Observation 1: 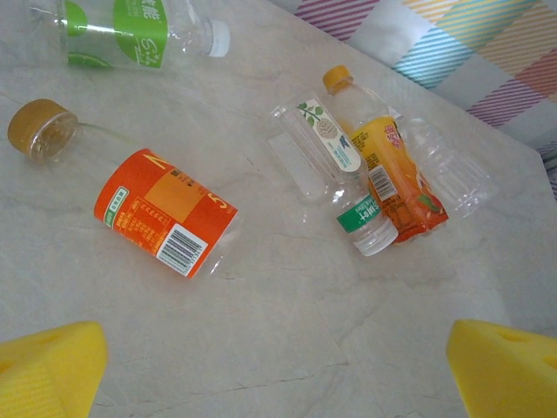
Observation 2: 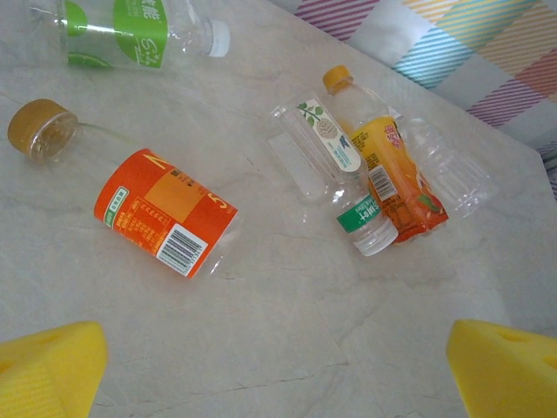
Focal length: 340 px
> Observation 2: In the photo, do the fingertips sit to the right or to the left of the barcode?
right
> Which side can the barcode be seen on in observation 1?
left
